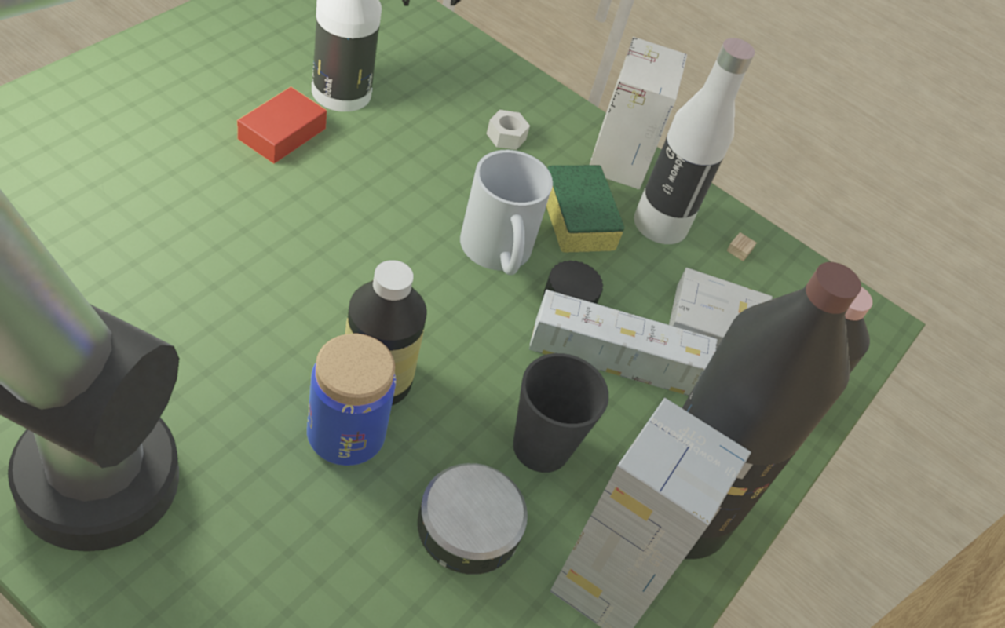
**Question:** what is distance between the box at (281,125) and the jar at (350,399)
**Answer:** 15.5 inches

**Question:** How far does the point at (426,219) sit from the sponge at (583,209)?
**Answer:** 6.3 inches

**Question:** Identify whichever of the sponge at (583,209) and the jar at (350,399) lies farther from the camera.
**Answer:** the sponge

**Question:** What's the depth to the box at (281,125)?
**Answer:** 41.8 inches

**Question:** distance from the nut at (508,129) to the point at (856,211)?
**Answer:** 60.5 inches

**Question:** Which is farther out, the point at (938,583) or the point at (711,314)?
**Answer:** the point at (938,583)

